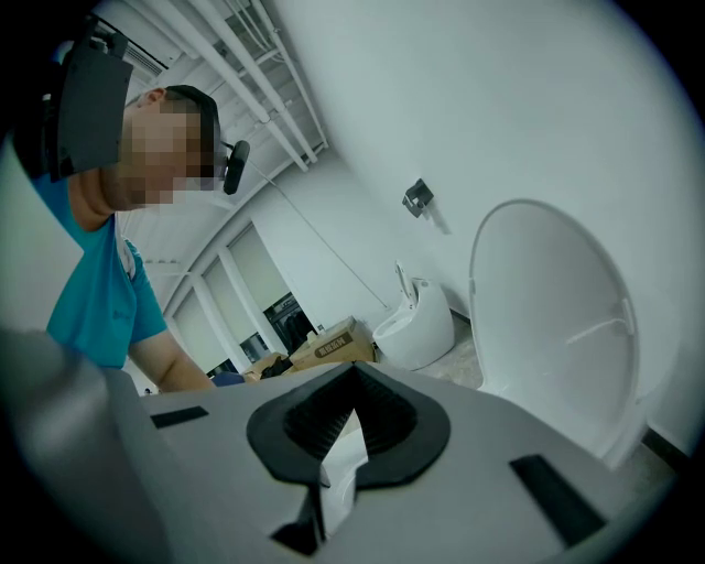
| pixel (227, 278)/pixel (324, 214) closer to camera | Pixel (324, 214). |
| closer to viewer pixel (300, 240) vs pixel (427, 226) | Pixel (427, 226). |
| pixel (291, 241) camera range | 2.11 m. |
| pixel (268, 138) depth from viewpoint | 1.53 m. |
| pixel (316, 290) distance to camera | 2.10 m. |
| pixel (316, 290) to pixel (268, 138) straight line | 2.03 m. |
